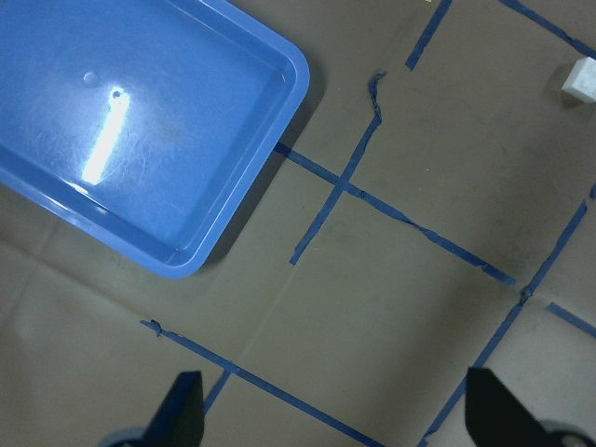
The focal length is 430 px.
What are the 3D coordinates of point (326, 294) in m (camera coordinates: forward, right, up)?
(0.475, 0.029, -0.078)

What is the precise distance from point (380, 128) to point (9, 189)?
39.8 cm

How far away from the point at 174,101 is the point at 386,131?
22.1cm

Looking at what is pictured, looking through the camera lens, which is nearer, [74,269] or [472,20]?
[472,20]

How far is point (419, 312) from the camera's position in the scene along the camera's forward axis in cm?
47.8

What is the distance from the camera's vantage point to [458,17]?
43.3 cm

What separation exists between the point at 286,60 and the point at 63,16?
23.2cm

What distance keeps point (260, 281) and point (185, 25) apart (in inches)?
10.83

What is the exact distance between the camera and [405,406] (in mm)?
494

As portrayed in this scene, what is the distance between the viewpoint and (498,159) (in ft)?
1.49

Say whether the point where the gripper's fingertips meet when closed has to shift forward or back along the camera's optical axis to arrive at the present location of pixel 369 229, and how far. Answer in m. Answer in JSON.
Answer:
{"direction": "forward", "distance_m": 0.305}

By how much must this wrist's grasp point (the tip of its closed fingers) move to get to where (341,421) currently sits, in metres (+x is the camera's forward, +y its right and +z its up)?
(0.337, 0.036, -0.170)

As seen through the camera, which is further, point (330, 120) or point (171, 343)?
point (171, 343)

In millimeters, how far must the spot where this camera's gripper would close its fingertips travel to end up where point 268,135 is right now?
301

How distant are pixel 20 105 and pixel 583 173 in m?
0.59

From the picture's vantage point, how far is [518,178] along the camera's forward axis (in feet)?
1.50

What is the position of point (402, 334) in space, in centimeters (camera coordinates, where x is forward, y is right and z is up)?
(48.2, 11.4, -12.4)

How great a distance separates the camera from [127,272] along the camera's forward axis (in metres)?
0.47

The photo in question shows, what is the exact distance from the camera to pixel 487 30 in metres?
0.43

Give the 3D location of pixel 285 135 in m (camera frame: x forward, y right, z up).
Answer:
(0.451, -0.015, 0.092)

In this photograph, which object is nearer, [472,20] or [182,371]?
[472,20]

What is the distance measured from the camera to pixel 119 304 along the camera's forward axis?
47.9 cm

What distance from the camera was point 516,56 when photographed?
43.8 cm

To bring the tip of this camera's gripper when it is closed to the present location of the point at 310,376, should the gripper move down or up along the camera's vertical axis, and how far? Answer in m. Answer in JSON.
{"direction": "down", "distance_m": 0.115}

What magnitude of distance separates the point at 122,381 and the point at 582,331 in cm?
52.0
